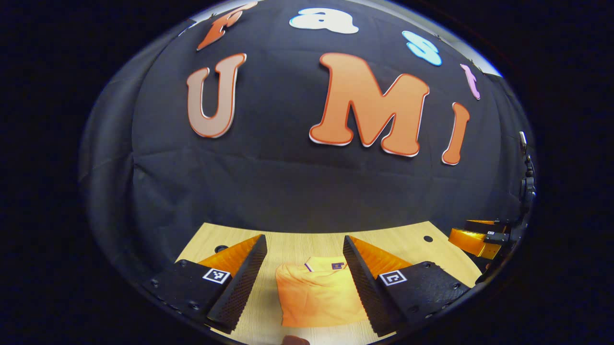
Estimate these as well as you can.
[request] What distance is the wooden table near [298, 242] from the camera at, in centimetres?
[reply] That's 50.8 cm.
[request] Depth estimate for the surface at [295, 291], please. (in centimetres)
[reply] 29.6 cm or so.
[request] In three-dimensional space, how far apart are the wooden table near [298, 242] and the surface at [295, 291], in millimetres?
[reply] About 224 mm, straight-line.
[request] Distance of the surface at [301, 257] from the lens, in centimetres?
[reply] 43.4 cm, roughly.
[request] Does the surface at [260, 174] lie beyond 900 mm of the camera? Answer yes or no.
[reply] no
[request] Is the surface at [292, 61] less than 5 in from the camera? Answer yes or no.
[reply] no
